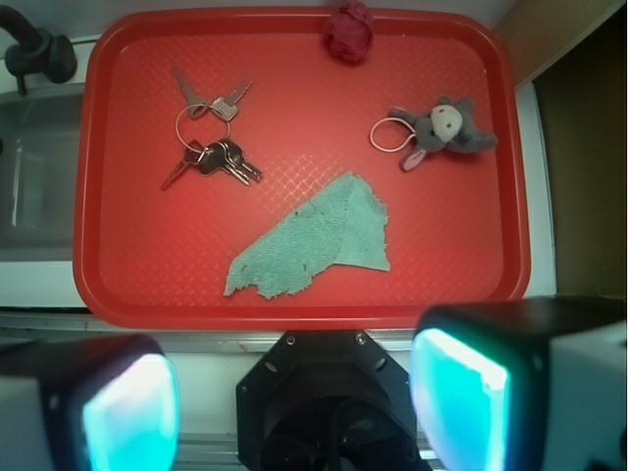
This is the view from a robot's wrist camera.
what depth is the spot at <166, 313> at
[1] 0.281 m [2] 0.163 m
1
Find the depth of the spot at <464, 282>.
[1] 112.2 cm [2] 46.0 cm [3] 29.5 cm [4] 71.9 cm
3
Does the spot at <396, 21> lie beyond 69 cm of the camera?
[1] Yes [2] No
2
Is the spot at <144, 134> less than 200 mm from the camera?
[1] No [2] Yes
1
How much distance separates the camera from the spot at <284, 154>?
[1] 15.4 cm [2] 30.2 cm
2
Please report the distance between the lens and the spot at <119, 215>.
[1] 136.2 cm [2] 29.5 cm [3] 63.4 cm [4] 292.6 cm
2
